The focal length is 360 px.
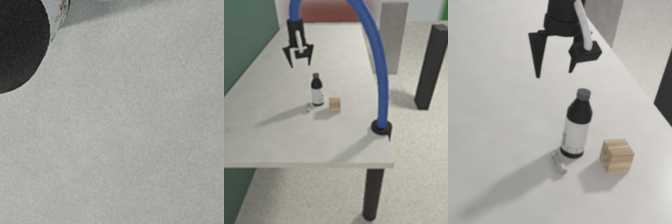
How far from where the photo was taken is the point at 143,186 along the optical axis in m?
0.339

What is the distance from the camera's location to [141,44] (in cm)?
27.7

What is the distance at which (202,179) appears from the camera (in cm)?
33.5

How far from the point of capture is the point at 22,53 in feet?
0.490

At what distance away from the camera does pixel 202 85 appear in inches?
11.53

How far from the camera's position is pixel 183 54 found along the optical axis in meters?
0.281
